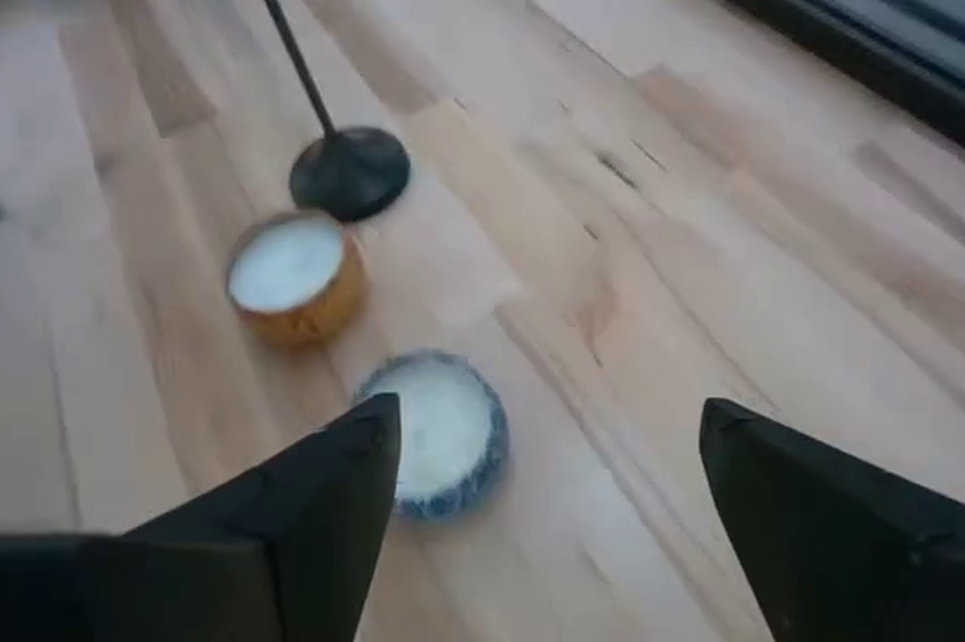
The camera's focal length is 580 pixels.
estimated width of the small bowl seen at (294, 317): 0.059 m
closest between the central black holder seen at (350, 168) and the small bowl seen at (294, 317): the small bowl
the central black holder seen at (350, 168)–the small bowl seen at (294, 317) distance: 0.103 m
